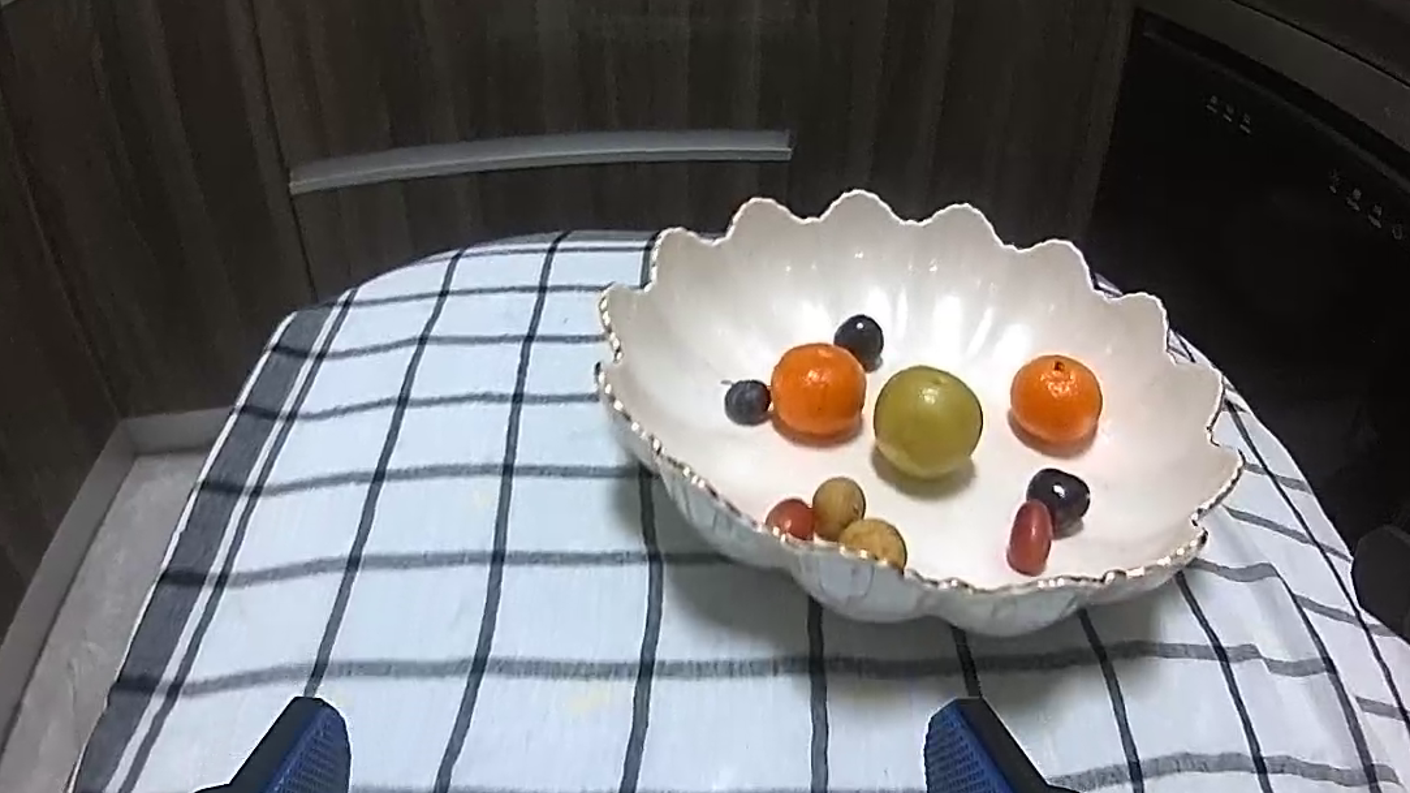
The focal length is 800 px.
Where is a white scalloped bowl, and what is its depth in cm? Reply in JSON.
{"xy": [921, 288], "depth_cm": 41.3}
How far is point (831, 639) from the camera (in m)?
0.287
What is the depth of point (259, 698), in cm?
26.5
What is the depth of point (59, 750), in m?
0.723
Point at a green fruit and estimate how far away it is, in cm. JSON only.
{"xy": [927, 421], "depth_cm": 31.1}
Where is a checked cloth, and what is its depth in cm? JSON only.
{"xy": [595, 776], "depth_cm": 24.8}
